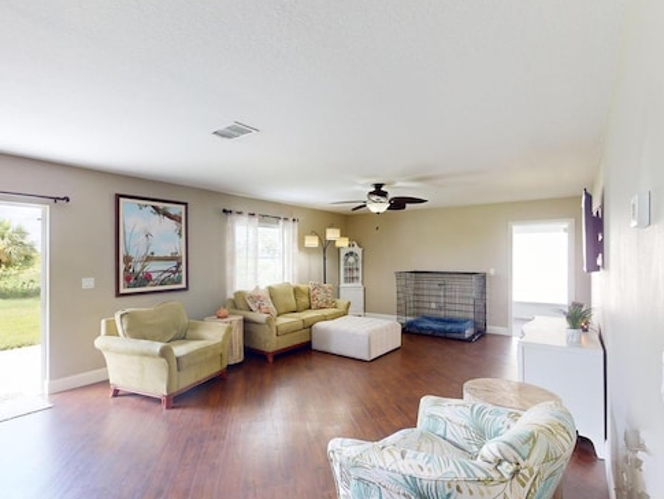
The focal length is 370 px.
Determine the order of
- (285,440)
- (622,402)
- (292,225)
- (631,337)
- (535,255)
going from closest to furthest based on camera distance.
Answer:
(631,337) < (622,402) < (285,440) < (292,225) < (535,255)

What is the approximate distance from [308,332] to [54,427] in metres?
3.56

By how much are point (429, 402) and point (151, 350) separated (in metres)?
2.61

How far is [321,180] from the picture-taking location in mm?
4947

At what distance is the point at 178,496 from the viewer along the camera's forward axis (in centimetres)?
221

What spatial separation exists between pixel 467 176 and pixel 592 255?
179 centimetres

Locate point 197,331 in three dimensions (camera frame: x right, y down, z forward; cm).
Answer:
(-167, 101, 446)

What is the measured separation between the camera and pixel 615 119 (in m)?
2.38

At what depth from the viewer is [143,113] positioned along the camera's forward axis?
2544mm

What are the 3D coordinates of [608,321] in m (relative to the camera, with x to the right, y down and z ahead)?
(1.96, 0.52, 2.90)

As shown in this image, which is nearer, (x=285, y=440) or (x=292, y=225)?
(x=285, y=440)

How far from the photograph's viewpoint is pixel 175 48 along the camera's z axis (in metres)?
1.78

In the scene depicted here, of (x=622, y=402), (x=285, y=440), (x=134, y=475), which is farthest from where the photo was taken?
(x=285, y=440)

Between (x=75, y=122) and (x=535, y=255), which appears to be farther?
(x=535, y=255)

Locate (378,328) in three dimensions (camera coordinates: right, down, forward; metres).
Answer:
(0.66, 1.17, 5.62)

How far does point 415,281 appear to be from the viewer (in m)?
8.05

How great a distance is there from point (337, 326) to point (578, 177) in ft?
12.1

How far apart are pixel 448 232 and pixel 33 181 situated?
6852 millimetres

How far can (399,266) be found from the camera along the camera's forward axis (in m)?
8.39

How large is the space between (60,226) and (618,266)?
15.9 ft

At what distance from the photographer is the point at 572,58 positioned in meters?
2.07

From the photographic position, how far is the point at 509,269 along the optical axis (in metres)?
7.21
